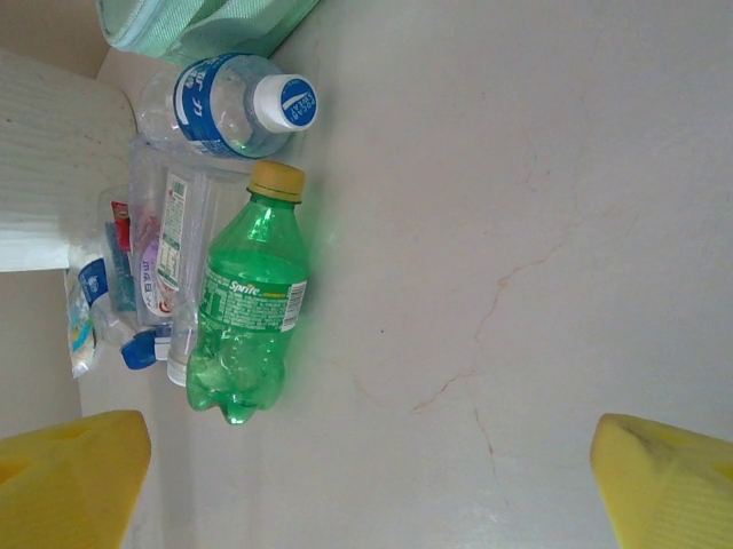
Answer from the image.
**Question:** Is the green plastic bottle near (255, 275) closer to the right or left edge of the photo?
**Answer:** left

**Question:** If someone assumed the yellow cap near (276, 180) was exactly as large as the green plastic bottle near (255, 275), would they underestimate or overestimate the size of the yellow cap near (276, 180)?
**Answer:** overestimate

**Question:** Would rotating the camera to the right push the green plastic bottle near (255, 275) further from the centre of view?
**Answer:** yes

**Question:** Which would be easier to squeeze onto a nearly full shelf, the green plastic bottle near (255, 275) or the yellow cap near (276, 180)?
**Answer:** the yellow cap

